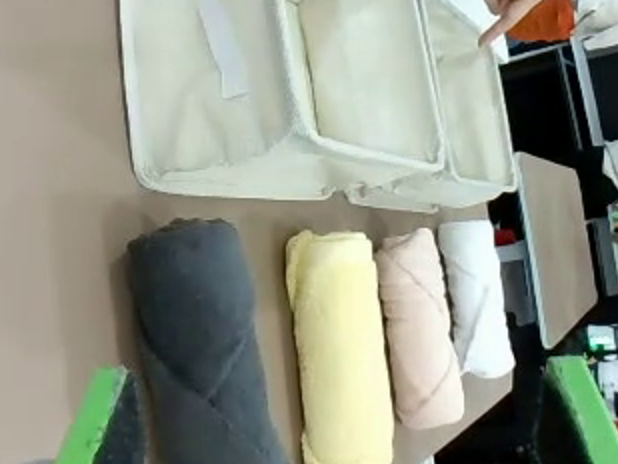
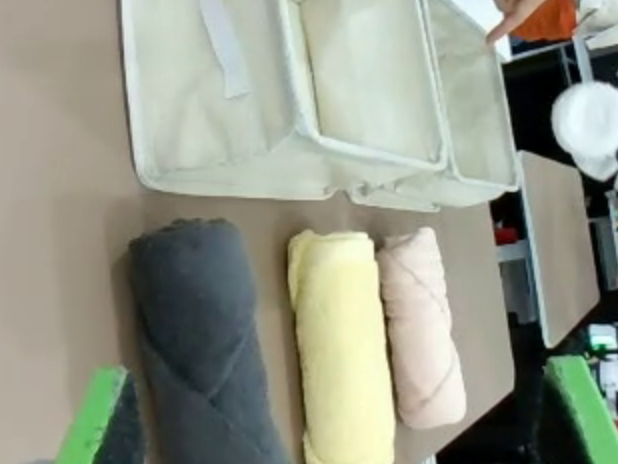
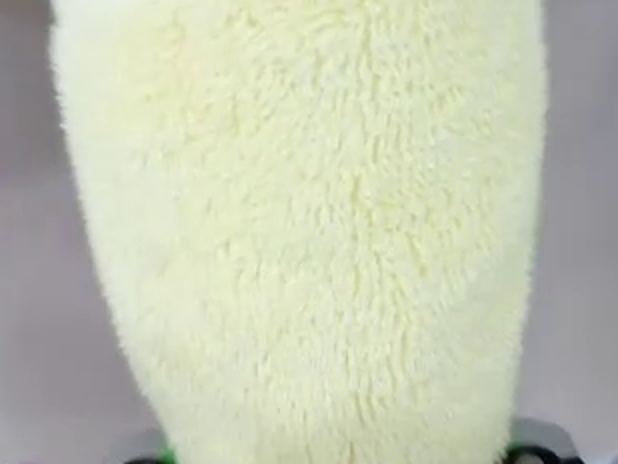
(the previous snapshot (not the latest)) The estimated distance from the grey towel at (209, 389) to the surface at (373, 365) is 21.2 centimetres.
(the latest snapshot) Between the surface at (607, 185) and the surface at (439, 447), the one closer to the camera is the surface at (439, 447).
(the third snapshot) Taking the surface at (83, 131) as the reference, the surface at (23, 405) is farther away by 20.5 centimetres.
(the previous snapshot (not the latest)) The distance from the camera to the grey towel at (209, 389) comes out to 42.5 centimetres.
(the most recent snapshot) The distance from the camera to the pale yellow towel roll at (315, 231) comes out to 8.5 centimetres.
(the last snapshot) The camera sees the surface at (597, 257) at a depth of 27.9 centimetres.
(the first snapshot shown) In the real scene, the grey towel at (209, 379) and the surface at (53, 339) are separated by 9.5 centimetres, point to point.
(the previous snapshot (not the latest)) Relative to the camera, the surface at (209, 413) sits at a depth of 42.2 centimetres.
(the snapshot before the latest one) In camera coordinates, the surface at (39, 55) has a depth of 41.9 centimetres.
